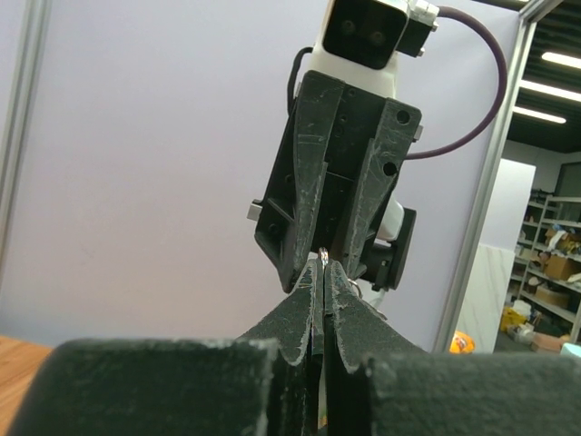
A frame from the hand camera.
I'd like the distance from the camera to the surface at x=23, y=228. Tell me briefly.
Somewhere near 36.9 inches.

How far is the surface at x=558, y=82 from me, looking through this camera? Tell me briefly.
The surface at x=558, y=82 sits about 155.5 inches away.

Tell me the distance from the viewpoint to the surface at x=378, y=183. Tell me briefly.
The depth is 7.9 inches.

